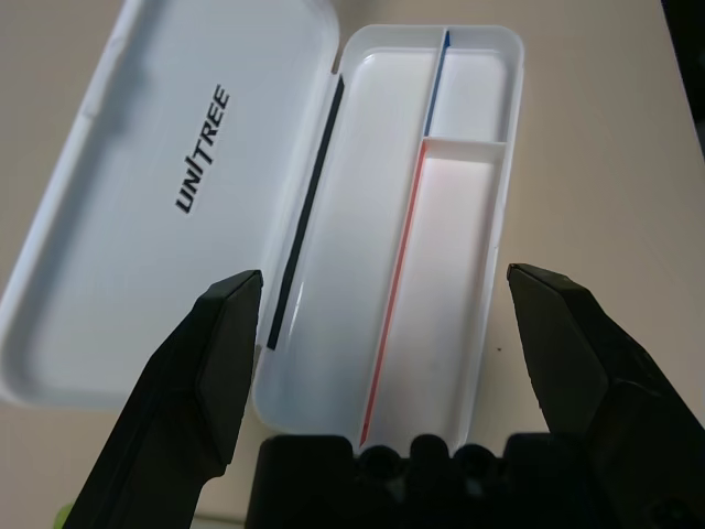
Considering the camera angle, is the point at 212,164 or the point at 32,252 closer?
the point at 32,252

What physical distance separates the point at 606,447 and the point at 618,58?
0.196 m

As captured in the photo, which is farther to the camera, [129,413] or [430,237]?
[430,237]

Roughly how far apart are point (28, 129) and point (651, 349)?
0.348m

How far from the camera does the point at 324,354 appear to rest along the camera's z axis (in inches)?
7.18

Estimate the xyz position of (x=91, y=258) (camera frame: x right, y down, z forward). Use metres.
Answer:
(-0.081, -0.003, 0.135)

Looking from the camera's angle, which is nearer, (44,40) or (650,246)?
(650,246)

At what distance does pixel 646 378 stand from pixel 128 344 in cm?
14.3

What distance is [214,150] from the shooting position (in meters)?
0.170

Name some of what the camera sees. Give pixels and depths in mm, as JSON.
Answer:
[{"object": "tray", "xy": [407, 252], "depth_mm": 192}, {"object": "thin red stick", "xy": [393, 298], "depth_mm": 185}, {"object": "thin blue stick", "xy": [437, 76], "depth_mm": 212}]

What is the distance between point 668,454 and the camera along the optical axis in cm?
6.6

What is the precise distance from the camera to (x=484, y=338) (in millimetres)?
174

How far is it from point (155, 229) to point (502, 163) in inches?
5.72

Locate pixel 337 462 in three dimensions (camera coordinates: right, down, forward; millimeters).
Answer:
(-2, 28, 62)

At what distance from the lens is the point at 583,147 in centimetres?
19.3

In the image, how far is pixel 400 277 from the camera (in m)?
0.189

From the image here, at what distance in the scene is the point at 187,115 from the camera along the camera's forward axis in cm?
16.0

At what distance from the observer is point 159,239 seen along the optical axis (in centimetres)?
15.2
